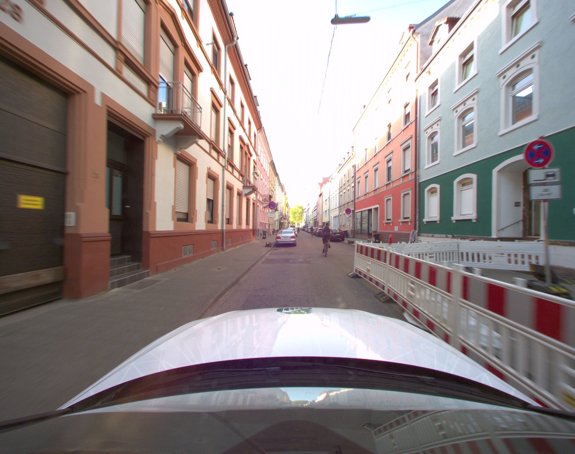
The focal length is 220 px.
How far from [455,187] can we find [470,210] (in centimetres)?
136

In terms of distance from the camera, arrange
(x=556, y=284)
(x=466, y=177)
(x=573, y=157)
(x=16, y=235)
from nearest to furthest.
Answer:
(x=16, y=235) < (x=556, y=284) < (x=573, y=157) < (x=466, y=177)

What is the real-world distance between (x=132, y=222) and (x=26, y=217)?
251cm

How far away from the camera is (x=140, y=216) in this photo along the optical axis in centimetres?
588

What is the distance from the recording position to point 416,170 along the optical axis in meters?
14.0

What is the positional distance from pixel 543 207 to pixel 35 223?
1277 centimetres

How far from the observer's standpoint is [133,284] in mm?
5121

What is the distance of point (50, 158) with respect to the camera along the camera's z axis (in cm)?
380

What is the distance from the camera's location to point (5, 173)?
10.2ft

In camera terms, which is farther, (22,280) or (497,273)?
(497,273)

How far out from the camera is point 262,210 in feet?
85.6

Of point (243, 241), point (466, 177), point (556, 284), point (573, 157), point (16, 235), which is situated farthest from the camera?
point (243, 241)

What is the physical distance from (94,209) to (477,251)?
1108 cm

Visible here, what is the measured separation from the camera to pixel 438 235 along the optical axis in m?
11.8

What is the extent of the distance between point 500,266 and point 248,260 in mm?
9140

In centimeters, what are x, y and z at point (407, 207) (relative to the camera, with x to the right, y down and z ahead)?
(830, -131, 1542)

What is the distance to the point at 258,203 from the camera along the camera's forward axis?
22668 millimetres

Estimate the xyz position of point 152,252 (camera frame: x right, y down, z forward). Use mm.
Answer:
(-3839, 723, 5957)

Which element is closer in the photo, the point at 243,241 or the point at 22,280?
the point at 22,280

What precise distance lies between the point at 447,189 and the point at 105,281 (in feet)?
46.1

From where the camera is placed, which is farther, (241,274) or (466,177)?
(466,177)

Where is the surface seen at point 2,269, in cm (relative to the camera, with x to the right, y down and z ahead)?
(-417, 62, 310)

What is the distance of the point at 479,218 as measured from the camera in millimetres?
9253
